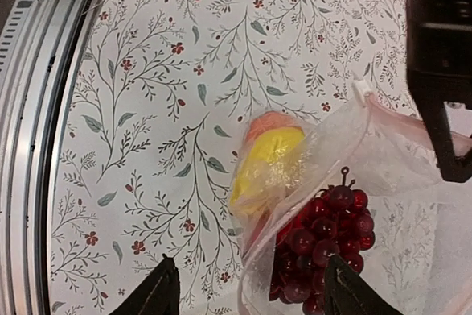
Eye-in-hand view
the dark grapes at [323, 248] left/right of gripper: right
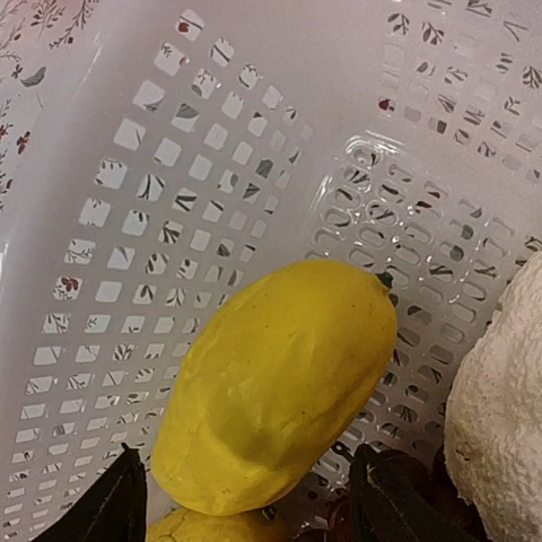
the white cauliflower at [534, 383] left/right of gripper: right
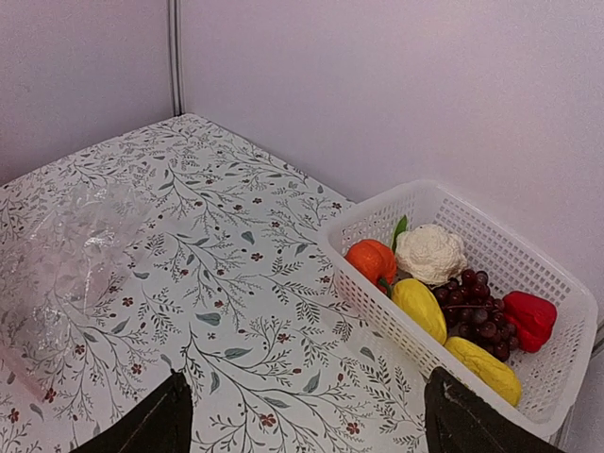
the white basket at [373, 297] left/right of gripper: right
